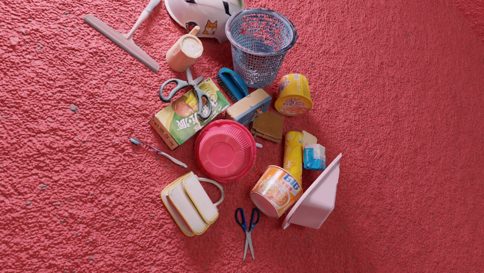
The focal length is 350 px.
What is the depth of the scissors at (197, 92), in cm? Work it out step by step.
Opposite edges: (160, 87), (211, 111)
Real size parallel to the image plane ≈ 16.7 cm
Apparent size = √((211 − 160)² + (111 − 87)²) = 56 px
Depth = focal length × real size ÷ apparent size = 350 × 16.7 ÷ 56 = 104.4 cm
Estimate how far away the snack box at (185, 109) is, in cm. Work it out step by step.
Opposite edges: (159, 135), (218, 88)
Real size parallel to the image plane ≈ 23.1 cm
Apparent size = √((218 − 159)² + (135 − 88)²) = 75 px
Depth = focal length × real size ÷ apparent size = 350 × 23.1 ÷ 75 = 107.8 cm
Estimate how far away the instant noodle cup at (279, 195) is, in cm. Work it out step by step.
Opposite edges: (290, 173), (261, 212)
Real size parallel to the image plane ≈ 15.5 cm
Apparent size = √((290 − 261)² + (212 − 173)²) = 49 px
Depth = focal length × real size ÷ apparent size = 350 × 15.5 ÷ 49 = 110.7 cm
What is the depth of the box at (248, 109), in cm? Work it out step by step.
Opposite edges: (225, 118), (266, 92)
Real size parallel to the image plane ≈ 15.9 cm
Apparent size = √((266 − 225)² + (118 − 92)²) = 49 px
Depth = focal length × real size ÷ apparent size = 350 × 15.9 ÷ 49 = 113.6 cm
